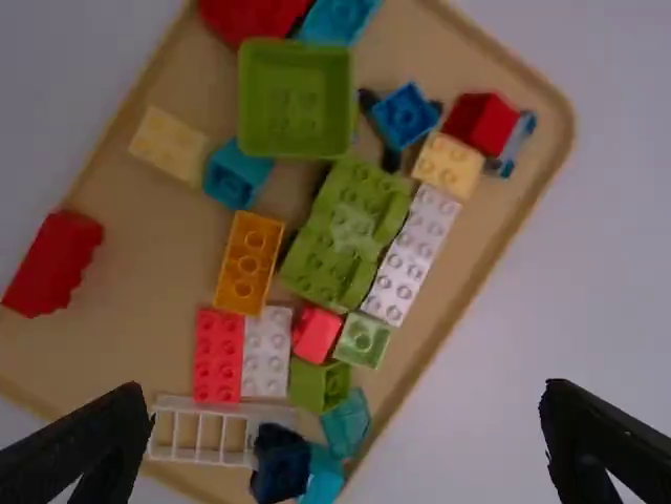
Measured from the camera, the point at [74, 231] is 24.7 cm away.
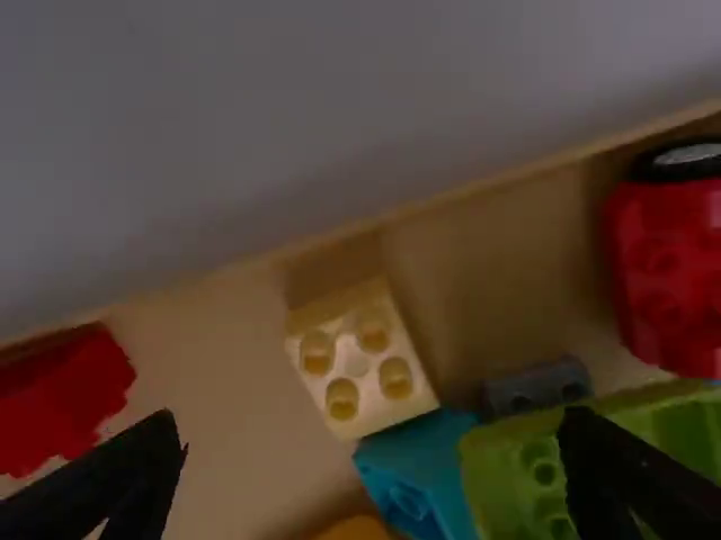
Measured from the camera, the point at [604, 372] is 14.6 cm away.
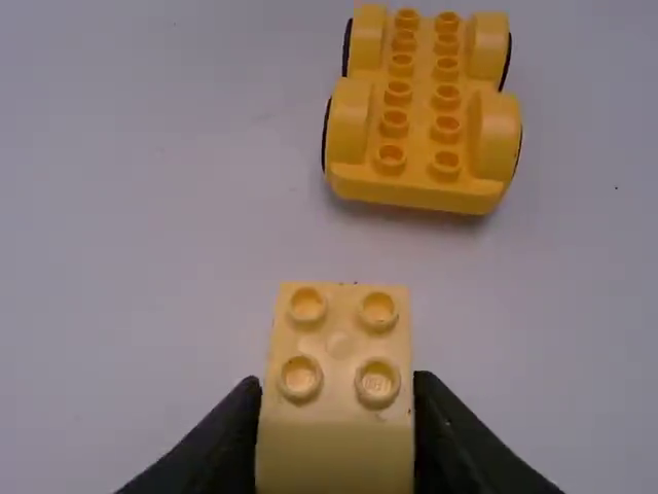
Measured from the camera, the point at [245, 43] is 18.9 cm away.
